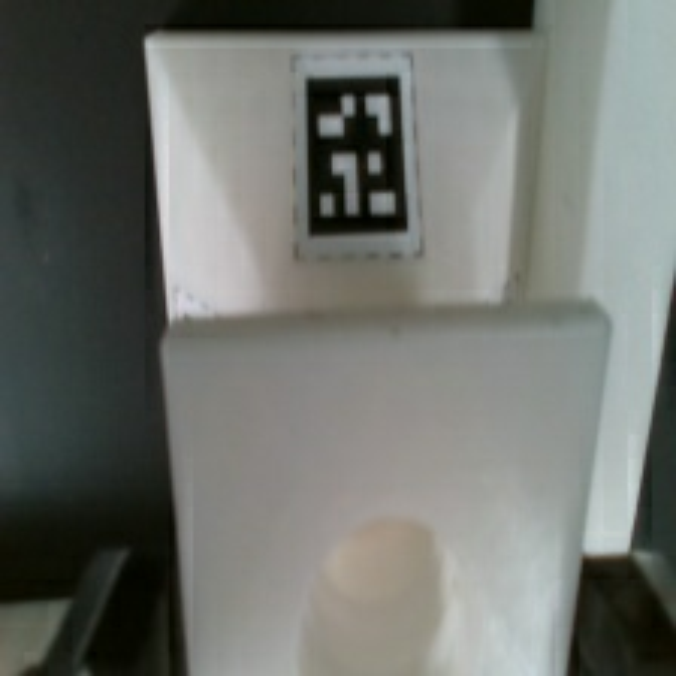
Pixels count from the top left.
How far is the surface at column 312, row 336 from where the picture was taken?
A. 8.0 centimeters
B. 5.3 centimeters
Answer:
B. 5.3 centimeters
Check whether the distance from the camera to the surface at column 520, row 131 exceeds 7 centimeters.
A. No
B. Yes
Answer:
B. Yes
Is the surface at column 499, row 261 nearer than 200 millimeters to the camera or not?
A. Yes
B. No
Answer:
A. Yes
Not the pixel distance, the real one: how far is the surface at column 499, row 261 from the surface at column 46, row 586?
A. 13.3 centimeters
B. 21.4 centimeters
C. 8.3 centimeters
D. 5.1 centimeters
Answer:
A. 13.3 centimeters
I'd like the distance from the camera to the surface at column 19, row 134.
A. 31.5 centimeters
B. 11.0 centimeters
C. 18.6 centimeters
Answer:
B. 11.0 centimeters
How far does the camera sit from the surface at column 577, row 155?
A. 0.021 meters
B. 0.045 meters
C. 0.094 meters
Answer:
C. 0.094 meters
